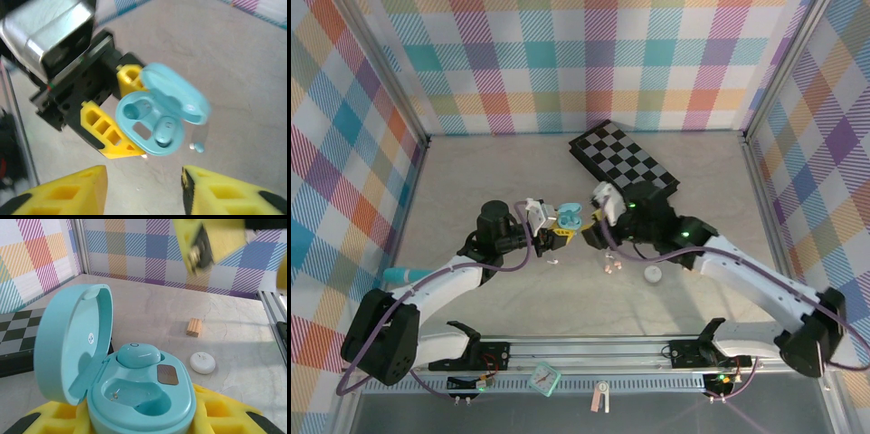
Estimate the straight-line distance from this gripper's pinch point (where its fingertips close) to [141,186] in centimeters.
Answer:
25.3

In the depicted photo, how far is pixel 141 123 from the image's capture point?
139 millimetres

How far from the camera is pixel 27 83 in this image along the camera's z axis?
0.518m

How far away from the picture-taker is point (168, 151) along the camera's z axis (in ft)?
0.443

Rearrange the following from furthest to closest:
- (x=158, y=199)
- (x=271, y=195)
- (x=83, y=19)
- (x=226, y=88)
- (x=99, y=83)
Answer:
(x=226, y=88) → (x=158, y=199) → (x=99, y=83) → (x=83, y=19) → (x=271, y=195)

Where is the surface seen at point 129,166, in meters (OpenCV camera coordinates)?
(-0.023, 0.115, 0.344)

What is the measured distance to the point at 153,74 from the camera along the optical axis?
0.418 feet

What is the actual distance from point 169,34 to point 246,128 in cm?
34.7

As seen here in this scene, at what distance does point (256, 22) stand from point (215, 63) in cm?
20.4

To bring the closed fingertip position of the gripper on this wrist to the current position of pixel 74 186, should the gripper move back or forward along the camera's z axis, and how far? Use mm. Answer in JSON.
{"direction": "back", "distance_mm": 23}

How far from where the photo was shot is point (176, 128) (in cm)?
13.7

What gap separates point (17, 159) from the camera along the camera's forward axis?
1.249ft

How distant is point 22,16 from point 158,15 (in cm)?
59.1

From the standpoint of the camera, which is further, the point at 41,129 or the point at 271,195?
the point at 41,129

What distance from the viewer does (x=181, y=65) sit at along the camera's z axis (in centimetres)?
46.0

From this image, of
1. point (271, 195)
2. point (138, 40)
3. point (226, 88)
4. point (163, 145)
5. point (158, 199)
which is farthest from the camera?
point (138, 40)

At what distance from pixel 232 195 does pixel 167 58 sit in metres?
0.450

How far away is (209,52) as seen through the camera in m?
0.471

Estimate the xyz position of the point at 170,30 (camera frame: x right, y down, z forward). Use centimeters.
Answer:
(8.9, -24.0, 54.3)

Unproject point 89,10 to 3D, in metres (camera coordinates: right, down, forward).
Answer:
(-0.028, -0.053, 0.095)

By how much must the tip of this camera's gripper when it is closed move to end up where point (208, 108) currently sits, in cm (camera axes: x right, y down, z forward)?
(4.2, -3.5, 2.3)

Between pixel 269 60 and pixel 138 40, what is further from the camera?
pixel 138 40

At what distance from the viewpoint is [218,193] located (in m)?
0.070

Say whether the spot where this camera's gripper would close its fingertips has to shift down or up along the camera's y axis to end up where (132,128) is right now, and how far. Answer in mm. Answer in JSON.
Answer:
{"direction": "up", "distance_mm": 19}

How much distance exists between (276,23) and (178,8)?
0.295m

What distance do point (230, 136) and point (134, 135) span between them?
0.277 metres

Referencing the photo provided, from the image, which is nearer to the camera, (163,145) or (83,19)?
(83,19)
